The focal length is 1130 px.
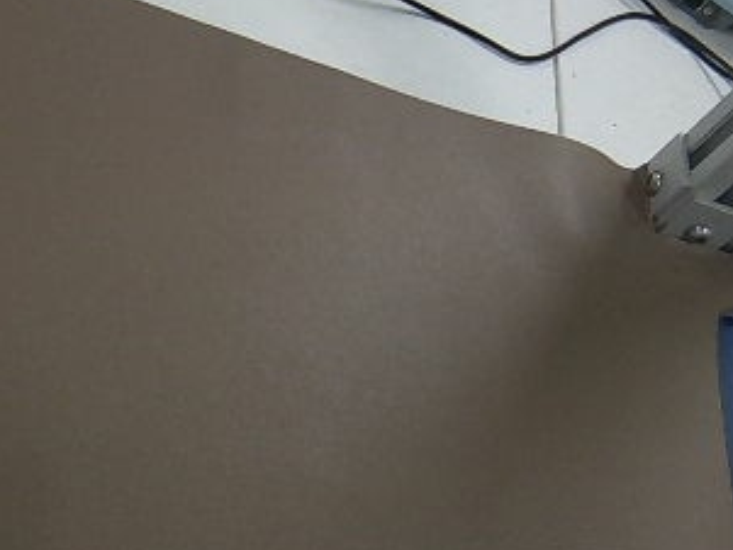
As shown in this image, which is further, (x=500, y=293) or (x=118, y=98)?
(x=500, y=293)

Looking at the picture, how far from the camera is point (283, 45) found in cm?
56.6

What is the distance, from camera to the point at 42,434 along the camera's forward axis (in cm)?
29.6

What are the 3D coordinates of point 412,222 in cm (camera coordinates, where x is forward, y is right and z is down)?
(39.2, 1.6, -1.8)

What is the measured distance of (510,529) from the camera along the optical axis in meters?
0.343

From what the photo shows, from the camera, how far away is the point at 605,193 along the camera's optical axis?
0.438m

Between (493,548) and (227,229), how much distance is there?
128mm

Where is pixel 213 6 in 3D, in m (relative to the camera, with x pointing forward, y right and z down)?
(0.559, -0.074, -0.129)

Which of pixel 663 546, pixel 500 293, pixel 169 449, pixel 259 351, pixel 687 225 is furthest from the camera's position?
pixel 687 225

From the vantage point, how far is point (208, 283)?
343 mm

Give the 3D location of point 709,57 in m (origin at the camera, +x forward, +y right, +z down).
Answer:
(0.715, 0.211, -0.133)

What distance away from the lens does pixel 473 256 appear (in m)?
0.395

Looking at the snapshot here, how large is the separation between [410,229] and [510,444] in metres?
0.082

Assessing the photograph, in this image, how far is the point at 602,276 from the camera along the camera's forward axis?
417mm

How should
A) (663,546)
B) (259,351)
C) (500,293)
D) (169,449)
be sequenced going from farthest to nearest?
1. (500,293)
2. (663,546)
3. (259,351)
4. (169,449)

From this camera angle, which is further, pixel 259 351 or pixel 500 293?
pixel 500 293

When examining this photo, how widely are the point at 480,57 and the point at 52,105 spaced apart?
0.322 m

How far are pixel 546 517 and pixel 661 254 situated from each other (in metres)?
0.131

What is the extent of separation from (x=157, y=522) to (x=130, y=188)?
0.108m

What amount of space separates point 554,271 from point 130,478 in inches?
7.03

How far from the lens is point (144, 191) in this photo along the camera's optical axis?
35.1 centimetres

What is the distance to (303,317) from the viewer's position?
1.154ft

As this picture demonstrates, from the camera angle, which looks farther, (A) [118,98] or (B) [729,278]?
(B) [729,278]
